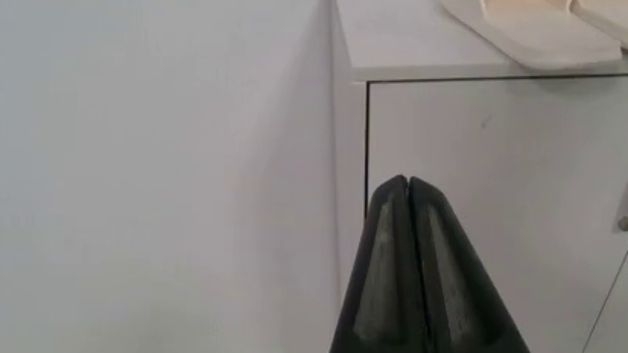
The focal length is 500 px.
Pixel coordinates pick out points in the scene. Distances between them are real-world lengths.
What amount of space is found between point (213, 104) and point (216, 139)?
0.137 feet

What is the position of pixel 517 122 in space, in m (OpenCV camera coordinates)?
(0.127, -0.034, 0.301)

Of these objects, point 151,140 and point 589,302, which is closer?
point 589,302

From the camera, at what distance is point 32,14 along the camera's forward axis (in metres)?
0.491

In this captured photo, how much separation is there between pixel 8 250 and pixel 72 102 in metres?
0.235

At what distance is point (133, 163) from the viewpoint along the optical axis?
0.581 meters

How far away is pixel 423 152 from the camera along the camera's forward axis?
0.310m

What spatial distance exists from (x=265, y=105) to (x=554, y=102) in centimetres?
32.2

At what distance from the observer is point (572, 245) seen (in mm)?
361

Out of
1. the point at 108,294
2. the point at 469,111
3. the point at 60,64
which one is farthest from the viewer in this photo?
the point at 108,294

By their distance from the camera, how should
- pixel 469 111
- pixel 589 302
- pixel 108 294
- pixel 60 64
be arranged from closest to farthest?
1. pixel 469 111
2. pixel 589 302
3. pixel 60 64
4. pixel 108 294

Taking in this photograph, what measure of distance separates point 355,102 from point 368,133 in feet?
0.066

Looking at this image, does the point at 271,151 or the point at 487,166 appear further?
the point at 271,151

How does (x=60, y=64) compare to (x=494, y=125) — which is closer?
(x=494, y=125)

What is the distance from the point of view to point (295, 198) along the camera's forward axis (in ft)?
2.023

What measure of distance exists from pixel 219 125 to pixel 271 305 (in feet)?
0.978

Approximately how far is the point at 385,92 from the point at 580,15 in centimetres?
14.9

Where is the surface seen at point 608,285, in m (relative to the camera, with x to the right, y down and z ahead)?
(0.249, 0.091, 0.389)

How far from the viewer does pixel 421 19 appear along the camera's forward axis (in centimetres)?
35.1

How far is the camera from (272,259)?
674mm

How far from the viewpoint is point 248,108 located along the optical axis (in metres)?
0.548

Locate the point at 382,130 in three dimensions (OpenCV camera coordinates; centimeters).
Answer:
(4.2, -2.8, 30.0)

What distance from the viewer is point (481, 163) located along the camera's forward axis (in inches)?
12.46
